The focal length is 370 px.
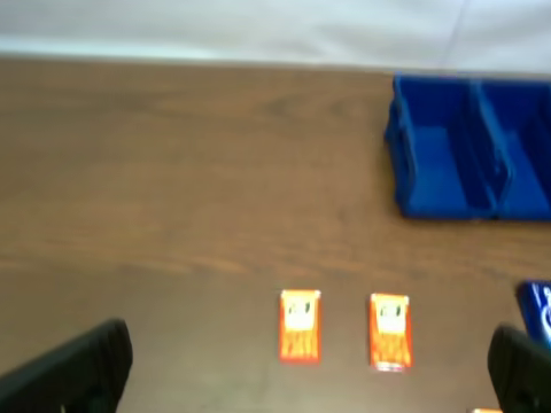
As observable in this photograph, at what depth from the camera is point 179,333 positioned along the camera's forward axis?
0.349 m

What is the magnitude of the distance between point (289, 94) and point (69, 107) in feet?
0.988

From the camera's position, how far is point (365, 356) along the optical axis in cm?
33.0

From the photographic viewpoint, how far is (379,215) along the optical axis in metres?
0.413

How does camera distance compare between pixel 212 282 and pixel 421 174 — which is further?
pixel 421 174

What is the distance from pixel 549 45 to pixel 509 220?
0.297 m

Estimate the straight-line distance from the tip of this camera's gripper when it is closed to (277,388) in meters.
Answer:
0.254

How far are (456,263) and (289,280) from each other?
0.176 metres

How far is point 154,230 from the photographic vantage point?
0.412 m

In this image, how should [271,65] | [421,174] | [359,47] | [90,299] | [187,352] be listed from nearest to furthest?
[187,352] → [90,299] → [421,174] → [359,47] → [271,65]

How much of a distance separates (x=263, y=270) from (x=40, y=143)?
335 mm

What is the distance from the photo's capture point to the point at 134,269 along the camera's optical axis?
387mm

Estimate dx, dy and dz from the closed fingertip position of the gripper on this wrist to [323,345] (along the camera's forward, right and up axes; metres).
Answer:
(0.241, 0.037, -0.092)

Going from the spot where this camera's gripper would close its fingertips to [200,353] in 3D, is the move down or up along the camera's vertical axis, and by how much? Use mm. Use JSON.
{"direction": "down", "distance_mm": 97}

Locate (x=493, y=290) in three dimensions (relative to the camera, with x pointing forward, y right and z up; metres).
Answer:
(0.359, 0.220, -0.085)

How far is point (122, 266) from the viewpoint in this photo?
0.389 metres

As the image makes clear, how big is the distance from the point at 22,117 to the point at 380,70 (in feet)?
1.659

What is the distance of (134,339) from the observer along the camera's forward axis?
348 mm

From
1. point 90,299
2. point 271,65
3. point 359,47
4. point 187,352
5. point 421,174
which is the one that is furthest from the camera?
point 271,65

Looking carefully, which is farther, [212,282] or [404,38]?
[404,38]

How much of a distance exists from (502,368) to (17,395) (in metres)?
0.098

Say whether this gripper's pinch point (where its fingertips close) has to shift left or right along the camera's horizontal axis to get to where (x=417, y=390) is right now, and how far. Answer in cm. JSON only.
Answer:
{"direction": "right", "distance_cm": 11.6}

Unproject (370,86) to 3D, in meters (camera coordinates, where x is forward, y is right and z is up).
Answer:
(0.538, 0.140, 0.176)

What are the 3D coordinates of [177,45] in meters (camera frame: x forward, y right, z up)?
(0.558, -0.143, 0.238)

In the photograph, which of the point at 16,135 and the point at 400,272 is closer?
the point at 400,272

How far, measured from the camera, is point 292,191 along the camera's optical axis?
0.435m

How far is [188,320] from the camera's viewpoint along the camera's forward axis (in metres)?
0.355
